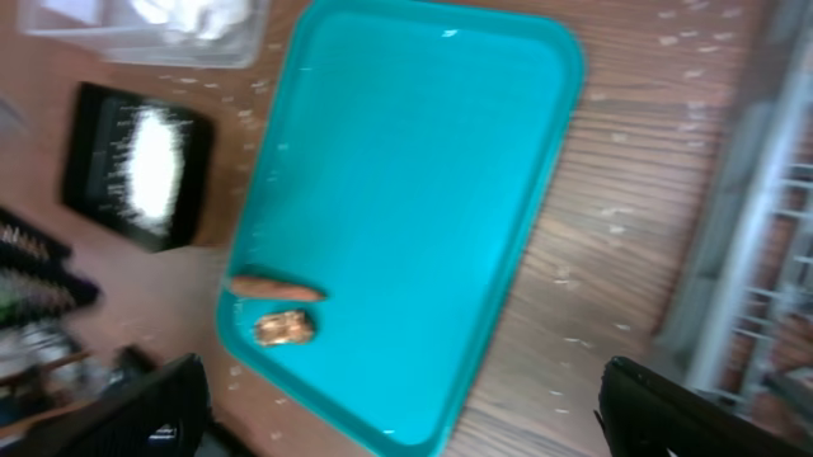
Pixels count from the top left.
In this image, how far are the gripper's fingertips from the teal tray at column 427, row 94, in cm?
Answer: Distance is 33.2 cm.
